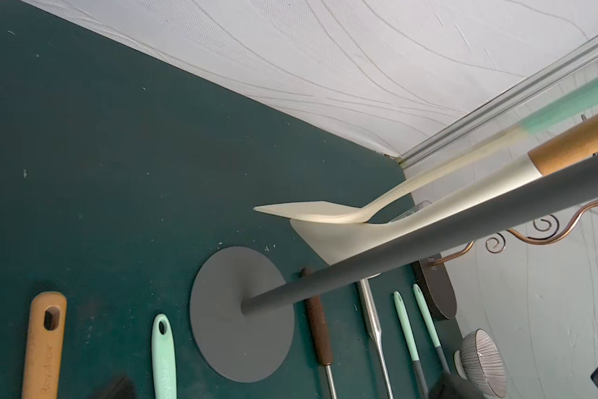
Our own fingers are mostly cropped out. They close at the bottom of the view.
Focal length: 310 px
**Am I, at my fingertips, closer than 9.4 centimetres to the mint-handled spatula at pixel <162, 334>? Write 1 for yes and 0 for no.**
0

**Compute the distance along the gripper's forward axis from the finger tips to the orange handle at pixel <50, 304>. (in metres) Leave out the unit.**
0.116

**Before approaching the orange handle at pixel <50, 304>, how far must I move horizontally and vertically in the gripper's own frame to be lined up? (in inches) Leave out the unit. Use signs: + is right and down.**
[-6.8, 2.8]

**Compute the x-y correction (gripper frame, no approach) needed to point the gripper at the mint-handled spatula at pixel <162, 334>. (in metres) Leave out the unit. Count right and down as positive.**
[-0.112, 0.131]

